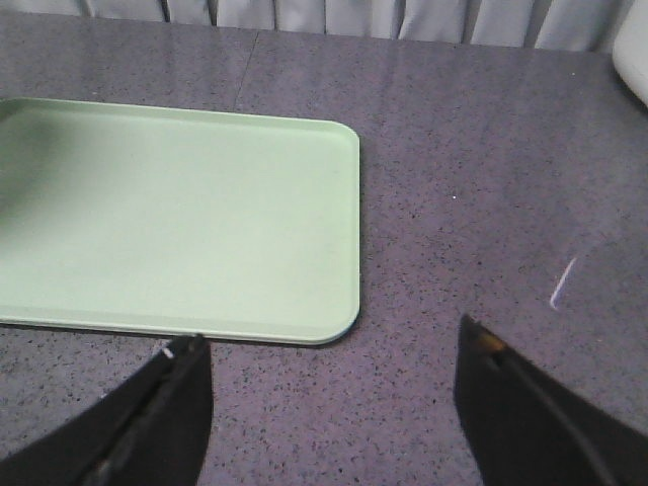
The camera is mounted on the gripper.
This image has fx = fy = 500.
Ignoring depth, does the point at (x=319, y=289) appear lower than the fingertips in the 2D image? no
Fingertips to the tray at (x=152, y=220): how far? 326 mm
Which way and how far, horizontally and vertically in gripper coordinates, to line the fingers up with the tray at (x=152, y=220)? 143 mm left; 64 mm down
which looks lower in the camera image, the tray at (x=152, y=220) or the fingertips the fingertips
